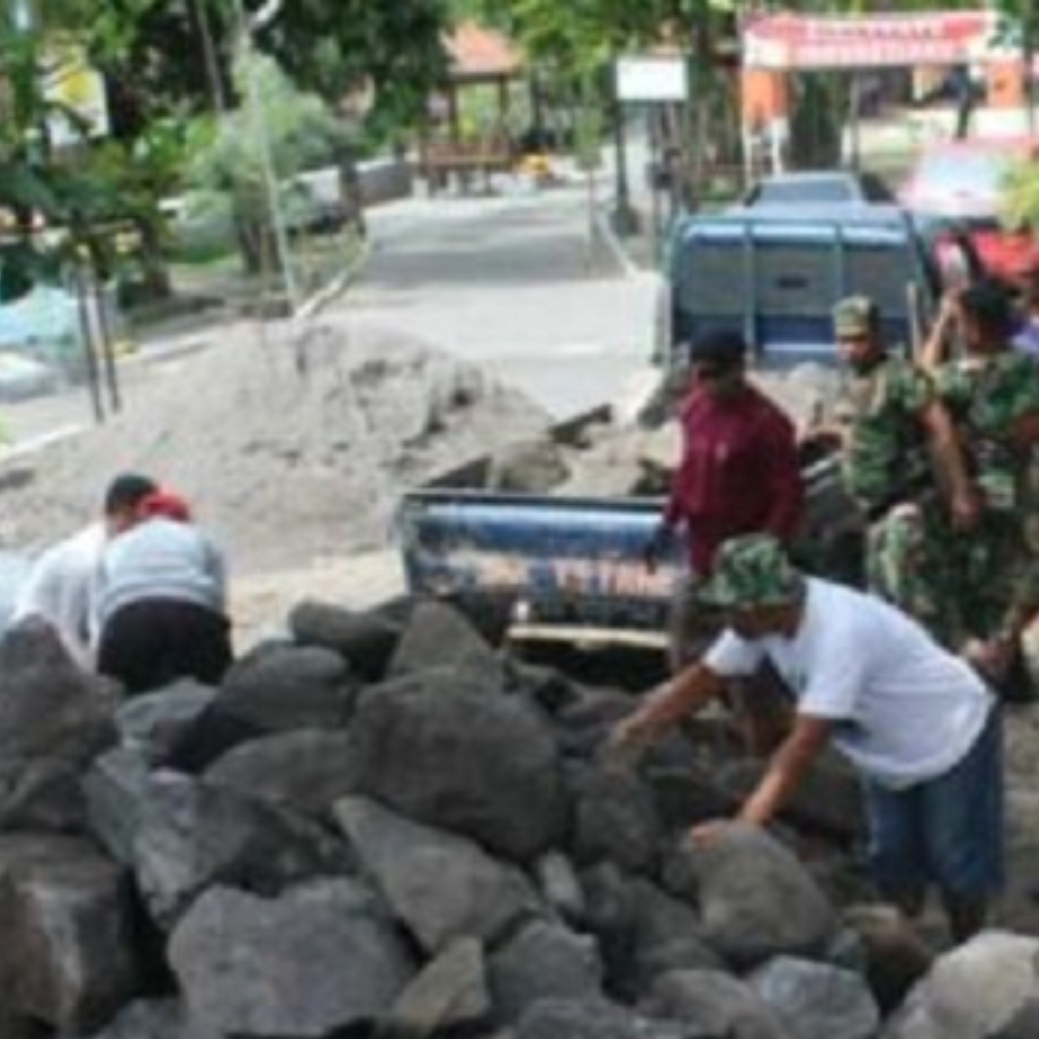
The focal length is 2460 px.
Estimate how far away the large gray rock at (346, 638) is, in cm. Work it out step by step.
Edges: (293, 607), (390, 659)
Real size: about 34.1 cm
Size in the image = sqrt((390 - 293)^2 + (659 - 607)^2) = 110 px
Depth = focal length * real size / size in the image = 2460 * 34.1 / 110 = 762.6 cm
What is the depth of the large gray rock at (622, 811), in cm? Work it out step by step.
Edges: (629, 768), (629, 873)
Real size: about 26.8 cm
Size in the image = 873 - 768 = 105 px
Depth = focal length * real size / size in the image = 2460 * 26.8 / 105 = 627.9 cm
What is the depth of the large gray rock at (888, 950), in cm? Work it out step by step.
Edges: (852, 905), (893, 1009)
Real size: about 27.4 cm
Size in the image = sqrt((893 - 852)^2 + (1009 - 905)^2) = 112 px
Depth = focal length * real size / size in the image = 2460 * 27.4 / 112 = 601.8 cm
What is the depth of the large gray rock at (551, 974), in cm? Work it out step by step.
Edges: (488, 980), (598, 947)
Real size: about 25.7 cm
Size in the image = sqrt((598 - 488)^2 + (980 - 947)^2) = 115 px
Depth = focal length * real size / size in the image = 2460 * 25.7 / 115 = 549.8 cm
